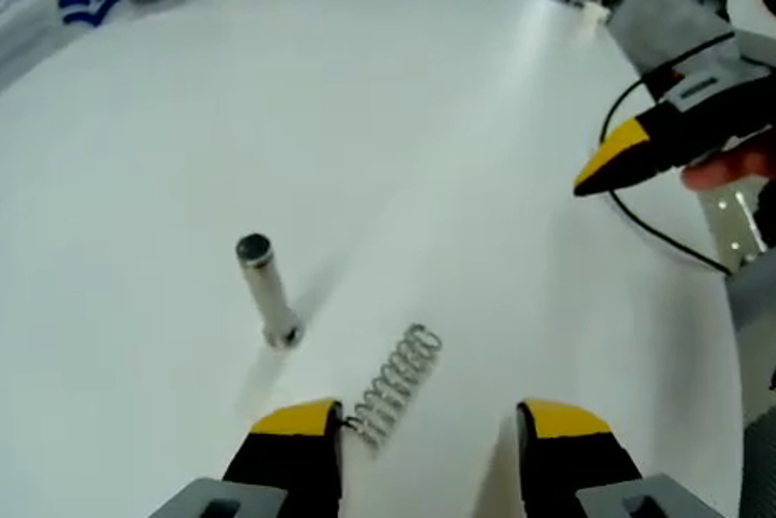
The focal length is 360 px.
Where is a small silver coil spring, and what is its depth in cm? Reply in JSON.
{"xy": [387, 397], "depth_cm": 13.0}
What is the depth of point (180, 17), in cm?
45.4
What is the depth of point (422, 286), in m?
0.168
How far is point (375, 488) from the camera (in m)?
0.105
